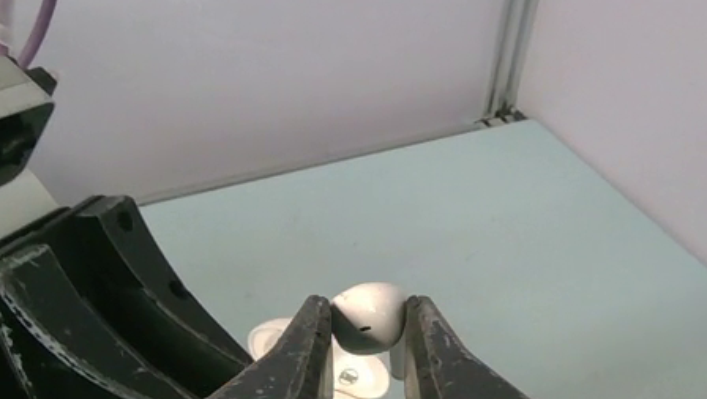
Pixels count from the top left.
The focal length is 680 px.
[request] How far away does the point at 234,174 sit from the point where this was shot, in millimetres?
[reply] 886 millimetres
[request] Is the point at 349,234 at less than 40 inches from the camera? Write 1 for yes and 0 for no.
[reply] 1
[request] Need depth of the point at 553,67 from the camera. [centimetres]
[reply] 89 centimetres
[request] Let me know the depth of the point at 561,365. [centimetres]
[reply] 61 centimetres
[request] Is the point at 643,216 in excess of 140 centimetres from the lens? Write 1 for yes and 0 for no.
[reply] 0
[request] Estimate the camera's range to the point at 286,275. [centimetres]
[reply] 68 centimetres
